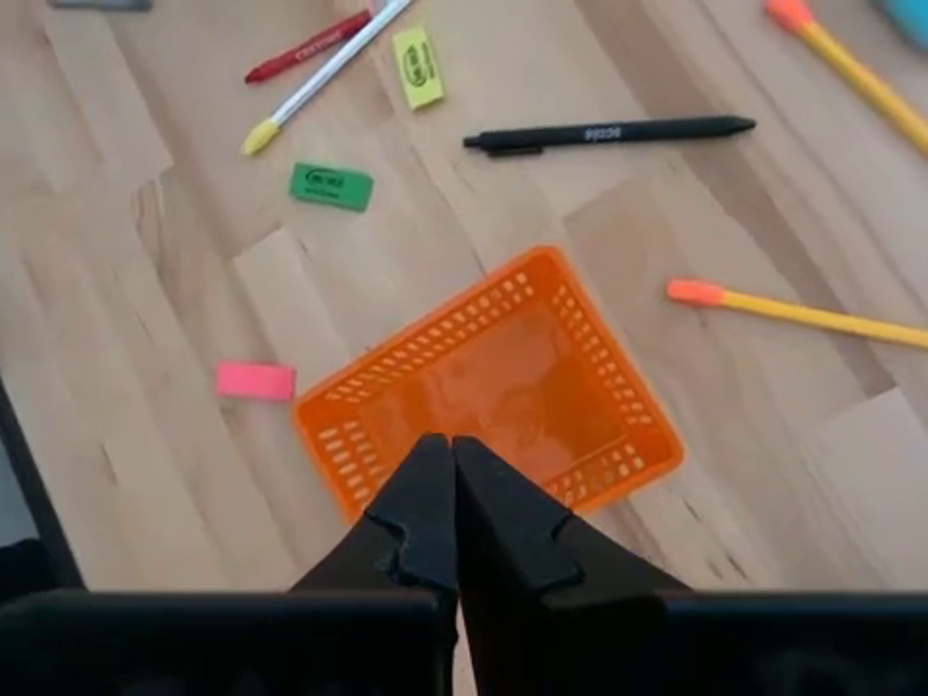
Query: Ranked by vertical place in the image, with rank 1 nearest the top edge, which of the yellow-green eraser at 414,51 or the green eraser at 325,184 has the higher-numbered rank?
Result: The green eraser
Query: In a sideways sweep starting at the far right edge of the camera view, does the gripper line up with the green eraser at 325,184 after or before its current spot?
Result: After
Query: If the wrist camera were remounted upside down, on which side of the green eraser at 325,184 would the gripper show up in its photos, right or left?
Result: Left
